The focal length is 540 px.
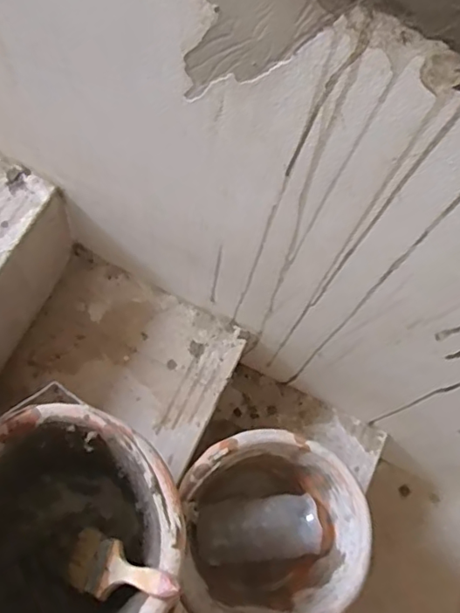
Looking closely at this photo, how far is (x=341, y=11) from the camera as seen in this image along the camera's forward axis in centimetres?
29.0

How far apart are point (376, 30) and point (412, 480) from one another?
3.057ft

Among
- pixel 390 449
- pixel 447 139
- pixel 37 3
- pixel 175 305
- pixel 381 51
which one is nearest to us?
pixel 381 51

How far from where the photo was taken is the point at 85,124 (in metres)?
0.485

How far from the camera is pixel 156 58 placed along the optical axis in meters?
0.377

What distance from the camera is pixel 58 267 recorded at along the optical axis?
0.721m

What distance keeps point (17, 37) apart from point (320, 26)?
24.1 centimetres

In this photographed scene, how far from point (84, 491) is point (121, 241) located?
12.26 inches

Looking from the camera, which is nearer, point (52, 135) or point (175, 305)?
point (52, 135)

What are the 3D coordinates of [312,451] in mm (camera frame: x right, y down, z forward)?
(109, 194, 725)

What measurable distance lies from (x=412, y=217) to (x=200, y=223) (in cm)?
21.2

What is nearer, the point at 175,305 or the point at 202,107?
the point at 202,107

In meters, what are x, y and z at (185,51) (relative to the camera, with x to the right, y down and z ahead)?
(-0.030, -0.168, 0.356)

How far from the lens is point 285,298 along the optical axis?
619mm

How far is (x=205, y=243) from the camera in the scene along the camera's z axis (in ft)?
1.889

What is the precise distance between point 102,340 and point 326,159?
1.464ft

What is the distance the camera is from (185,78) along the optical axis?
383 millimetres

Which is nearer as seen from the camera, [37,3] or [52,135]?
[37,3]

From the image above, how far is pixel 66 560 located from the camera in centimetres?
59.2

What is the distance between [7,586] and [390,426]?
587 mm

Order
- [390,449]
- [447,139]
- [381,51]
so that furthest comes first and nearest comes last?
1. [390,449]
2. [447,139]
3. [381,51]

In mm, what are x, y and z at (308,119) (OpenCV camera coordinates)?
(52, -125, 367)

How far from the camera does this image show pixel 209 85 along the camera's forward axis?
0.379m
